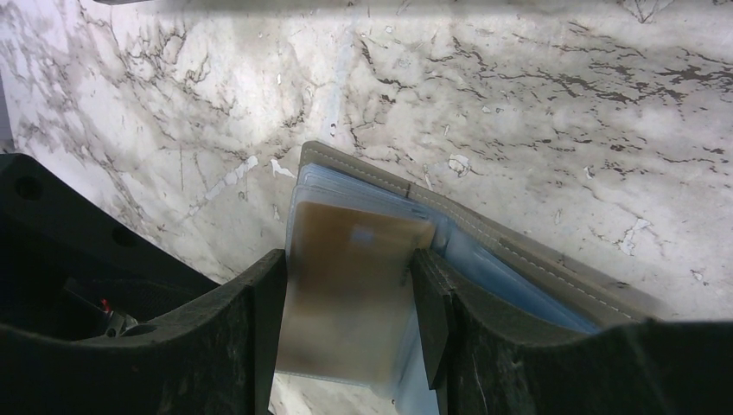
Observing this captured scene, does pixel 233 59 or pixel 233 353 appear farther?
pixel 233 59

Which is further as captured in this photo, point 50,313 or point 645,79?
point 50,313

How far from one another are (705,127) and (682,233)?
29mm

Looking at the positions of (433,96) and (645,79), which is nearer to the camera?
(645,79)

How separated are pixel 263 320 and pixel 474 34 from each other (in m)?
0.114

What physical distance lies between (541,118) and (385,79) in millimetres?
61

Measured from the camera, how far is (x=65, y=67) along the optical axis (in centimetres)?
33.0

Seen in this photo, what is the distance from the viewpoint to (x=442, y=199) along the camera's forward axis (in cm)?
14.5

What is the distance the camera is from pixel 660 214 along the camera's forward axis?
0.106 m

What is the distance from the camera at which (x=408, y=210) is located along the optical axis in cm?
14.9

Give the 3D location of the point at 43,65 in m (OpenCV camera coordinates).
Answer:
(-0.317, -0.141, 0.361)

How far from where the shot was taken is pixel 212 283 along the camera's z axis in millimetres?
157

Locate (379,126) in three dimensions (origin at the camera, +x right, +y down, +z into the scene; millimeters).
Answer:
(4, -34, 155)

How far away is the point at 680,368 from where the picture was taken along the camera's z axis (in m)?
0.032

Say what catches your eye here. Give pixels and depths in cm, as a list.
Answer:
- gold-brown credit card (354, 303): 15.7 cm

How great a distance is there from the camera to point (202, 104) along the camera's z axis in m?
0.223

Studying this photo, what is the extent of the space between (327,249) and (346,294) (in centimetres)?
2.2

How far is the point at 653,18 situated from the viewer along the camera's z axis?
0.320ft
